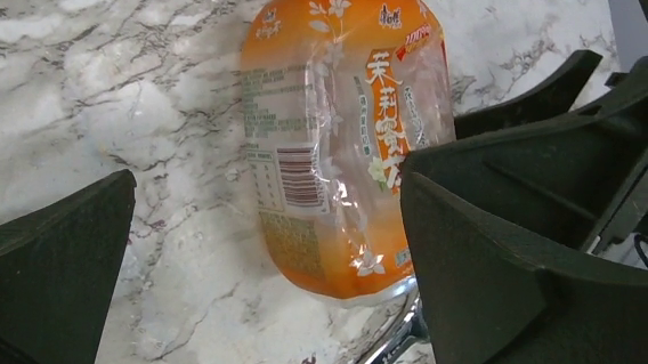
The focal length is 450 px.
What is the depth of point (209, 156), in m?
0.230
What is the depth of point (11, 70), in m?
0.182
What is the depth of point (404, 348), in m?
0.296
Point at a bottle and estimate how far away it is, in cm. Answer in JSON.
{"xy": [347, 91], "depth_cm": 19.0}
